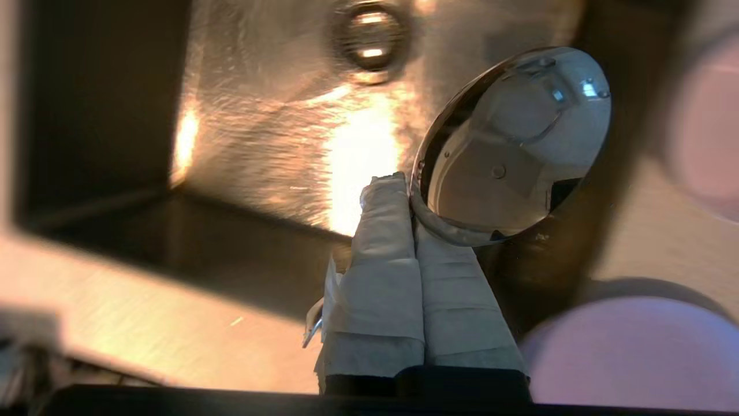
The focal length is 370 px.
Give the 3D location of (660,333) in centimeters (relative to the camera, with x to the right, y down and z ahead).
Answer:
(21.4, 9.2, 27.2)

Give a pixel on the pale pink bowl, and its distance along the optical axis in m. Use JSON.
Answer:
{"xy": [704, 127], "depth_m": 0.249}

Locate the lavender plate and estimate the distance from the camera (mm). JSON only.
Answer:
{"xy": [629, 352], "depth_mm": 279}

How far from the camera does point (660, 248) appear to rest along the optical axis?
27.0 centimetres

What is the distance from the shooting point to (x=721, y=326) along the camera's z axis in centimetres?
25.9

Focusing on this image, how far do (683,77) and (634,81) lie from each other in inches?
1.17

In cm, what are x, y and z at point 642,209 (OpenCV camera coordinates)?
(19.8, 0.0, 26.9)

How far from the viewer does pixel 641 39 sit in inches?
10.79

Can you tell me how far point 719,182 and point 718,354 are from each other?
0.12 m

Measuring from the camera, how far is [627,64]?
0.28 meters

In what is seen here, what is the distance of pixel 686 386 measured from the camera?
0.911 feet

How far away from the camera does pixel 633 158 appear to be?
10.73 inches

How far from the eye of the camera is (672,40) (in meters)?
0.26

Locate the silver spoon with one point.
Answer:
[513,144]

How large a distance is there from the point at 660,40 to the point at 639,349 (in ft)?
0.74

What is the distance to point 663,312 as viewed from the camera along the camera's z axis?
267 mm

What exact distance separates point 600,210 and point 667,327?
0.10m
